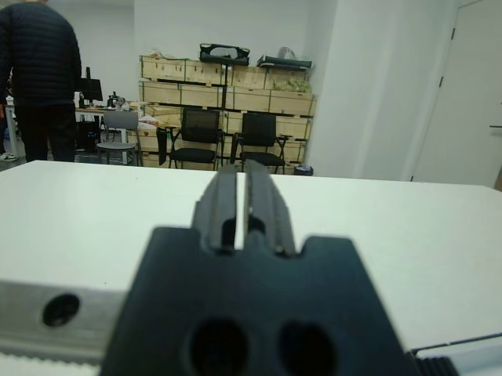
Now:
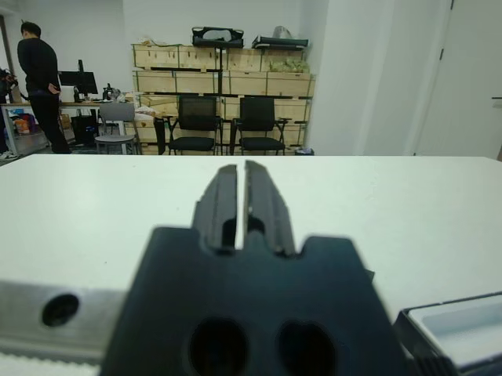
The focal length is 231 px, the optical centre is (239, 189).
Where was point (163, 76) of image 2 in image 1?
[169, 88]
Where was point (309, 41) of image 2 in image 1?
[312, 63]
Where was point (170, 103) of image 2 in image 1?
[174, 114]
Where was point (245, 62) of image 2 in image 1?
[249, 79]
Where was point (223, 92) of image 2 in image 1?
[227, 106]
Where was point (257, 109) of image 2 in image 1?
[259, 125]
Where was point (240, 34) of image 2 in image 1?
[246, 53]
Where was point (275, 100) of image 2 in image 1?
[277, 117]
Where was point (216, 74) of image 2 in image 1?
[220, 89]
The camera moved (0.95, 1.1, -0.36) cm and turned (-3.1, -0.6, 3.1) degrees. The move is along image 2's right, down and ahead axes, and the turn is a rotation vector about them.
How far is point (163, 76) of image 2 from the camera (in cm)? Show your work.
Same point in image 1: (169, 88)
Lens distortion: small
Corrected for the turn = (169, 88) rotated by (3.1, 0.6, -3.1) degrees = (164, 77)
Disparity in x = 164 − 163 = 1 px, too small to triangulate
Estimated depth ≈ 277.8 cm
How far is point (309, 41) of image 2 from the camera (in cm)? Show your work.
Same point in image 1: (312, 63)
Lens distortion: small
Corrected for the turn = (312, 63) rotated by (3.1, 0.6, -3.1) degrees = (310, 42)
Disparity in x = 310 − 309 = 1 px, too small to triangulate
Estimated depth ≈ 268.8 cm
